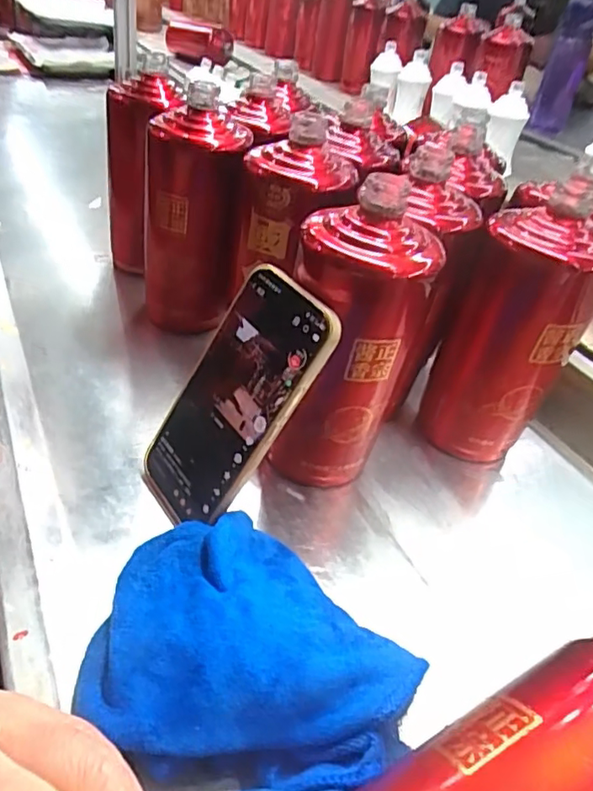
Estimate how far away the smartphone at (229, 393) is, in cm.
35.5
